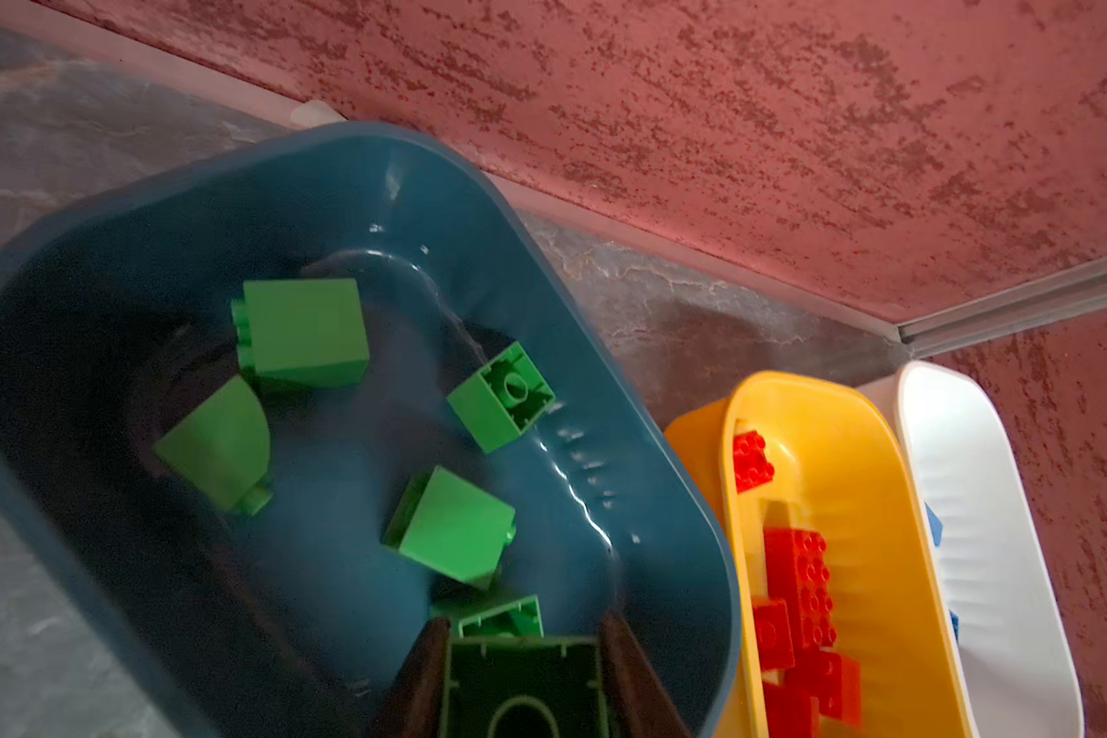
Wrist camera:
If the robot kept only the left half of the image, would the green brick at column 298, row 319 still be visible? yes
If the orange-yellow plastic tub at column 842, row 491 were pushed directly toward the centre of the photo, which way would it move in the image, right or left? left
Would the orange-yellow plastic tub at column 842, row 491 be on the right or left hand side of a person facing the camera head-on? left
